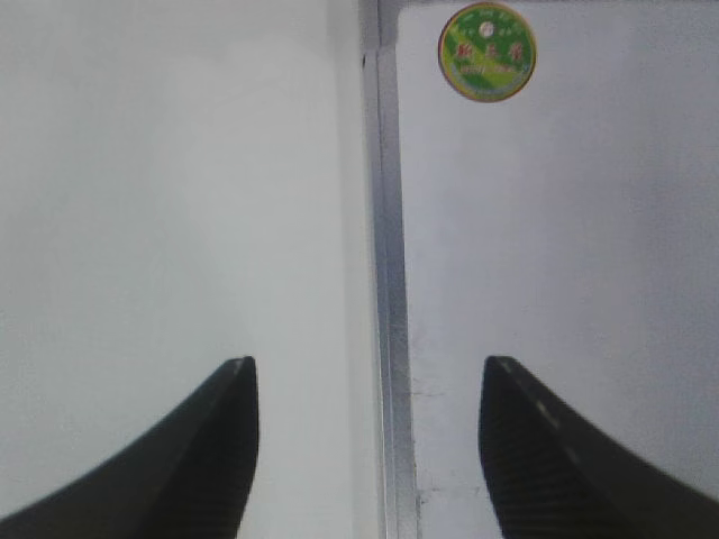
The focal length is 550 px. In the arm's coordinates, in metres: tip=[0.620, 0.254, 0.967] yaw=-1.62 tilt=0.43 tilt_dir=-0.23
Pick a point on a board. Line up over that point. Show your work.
Board: at (169, 224)
Where the gripper would land: (337, 326)
Gap right in the picture ≈ -0.090 m
Gap up in the picture ≈ 0.054 m
Picture right, in the arm's axes = (cos(yaw), sin(yaw)) = (cos(-1.62), sin(-1.62)) = (-0.049, -0.999)
Picture up, in the arm's axes = (-sin(yaw), cos(yaw)) = (0.999, -0.049)
Move = gap right × picture right + gap up × picture up = -0.090 × (-0.049, -0.999) + 0.054 × (0.999, -0.049) = (0.058, 0.087) m
New position = tip + move = (0.620, 0.254) + (0.058, 0.087) = (0.678, 0.341) m
Length of the move = √(0.058² + 0.087²) = 0.105 m
Lined up before the move (within 0.02 m)? 0.105 ≥ 0.02, so no
